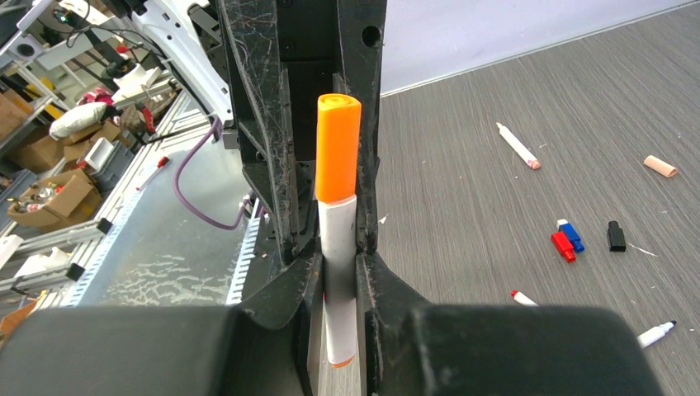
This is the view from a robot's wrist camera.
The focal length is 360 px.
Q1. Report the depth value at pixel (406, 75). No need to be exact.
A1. Approx. 75 cm.

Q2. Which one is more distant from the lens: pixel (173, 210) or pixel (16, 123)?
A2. Pixel (16, 123).

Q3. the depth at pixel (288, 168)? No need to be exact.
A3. Approx. 12 cm.

